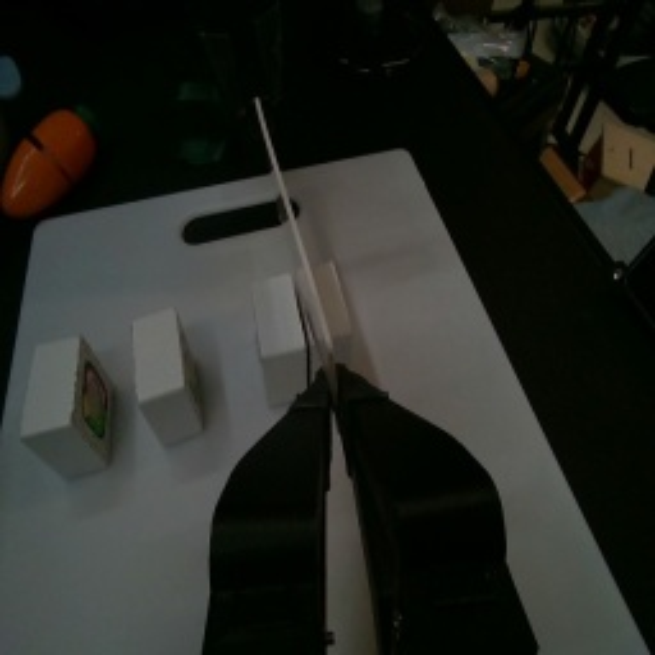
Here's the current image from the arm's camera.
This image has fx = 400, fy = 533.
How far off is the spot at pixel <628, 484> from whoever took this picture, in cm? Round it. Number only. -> 19
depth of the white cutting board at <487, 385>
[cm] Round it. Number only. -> 21
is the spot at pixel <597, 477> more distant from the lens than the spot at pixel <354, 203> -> no
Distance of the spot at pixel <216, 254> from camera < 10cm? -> no
